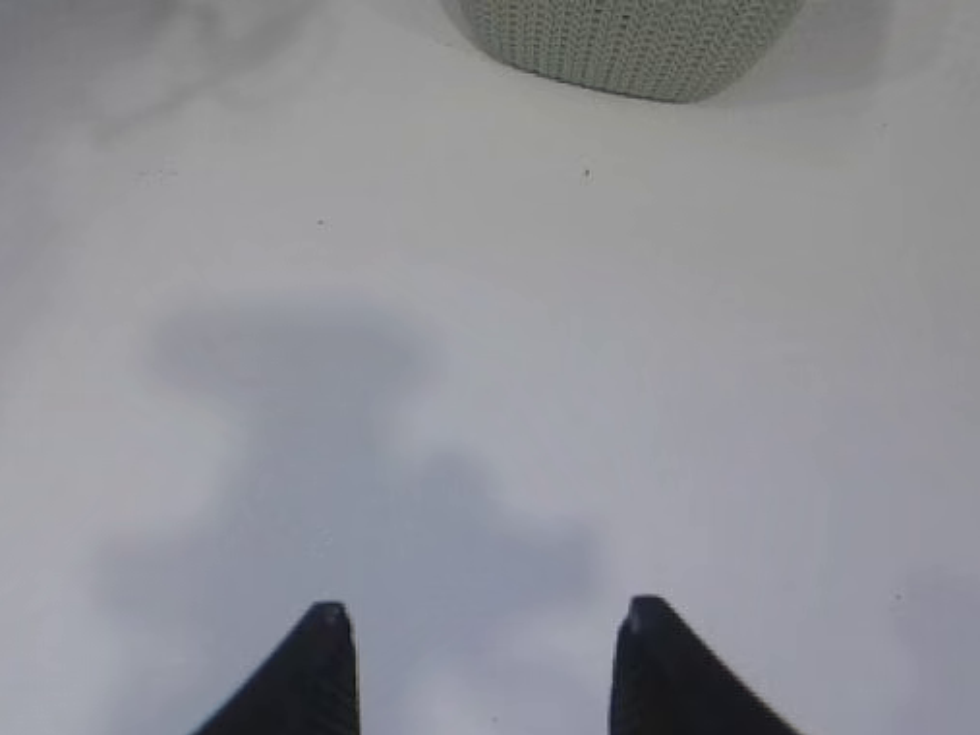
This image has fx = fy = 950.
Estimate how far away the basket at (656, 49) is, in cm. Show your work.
Actual size ≈ 11.1 cm
Edge pixels: (488, 51), (764, 51)
Size in pixels = 764 − 488 = 276 px
Distance = focal length × actual size ÷ size in pixels = 950 × 11.1 ÷ 276 = 38.2 cm
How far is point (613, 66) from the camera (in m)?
0.380
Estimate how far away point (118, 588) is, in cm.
32.2
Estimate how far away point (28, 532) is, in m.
0.327
